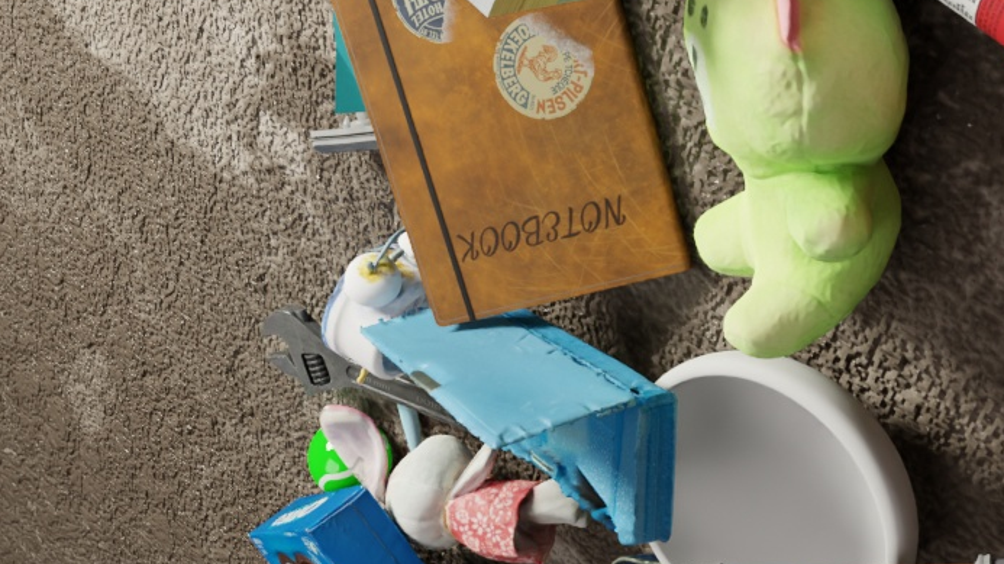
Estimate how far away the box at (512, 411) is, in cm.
78.2
